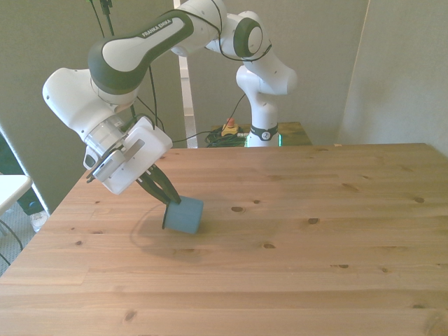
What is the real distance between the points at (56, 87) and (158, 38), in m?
0.212
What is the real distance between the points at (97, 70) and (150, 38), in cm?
12.4
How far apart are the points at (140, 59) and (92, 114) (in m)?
0.140
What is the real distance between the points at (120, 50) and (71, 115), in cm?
15.5
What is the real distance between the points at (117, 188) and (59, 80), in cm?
24.1
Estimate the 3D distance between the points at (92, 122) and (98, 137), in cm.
3.0
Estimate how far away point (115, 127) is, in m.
0.535
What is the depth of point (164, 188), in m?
0.580
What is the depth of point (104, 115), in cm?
53.2
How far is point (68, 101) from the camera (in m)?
0.506
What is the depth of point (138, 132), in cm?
51.9
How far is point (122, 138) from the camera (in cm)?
54.3
